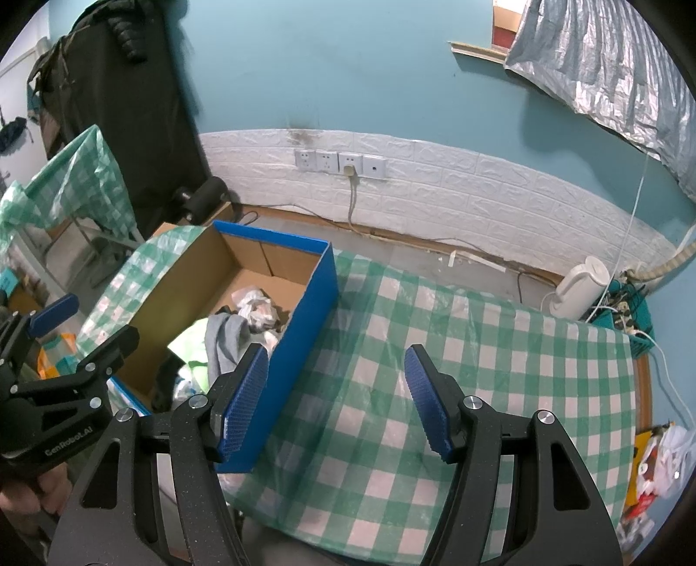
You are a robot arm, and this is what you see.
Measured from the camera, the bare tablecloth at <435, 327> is 0.383 m away.
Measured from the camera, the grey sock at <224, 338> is 0.284 m away.
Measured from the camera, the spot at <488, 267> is 0.909 m away.
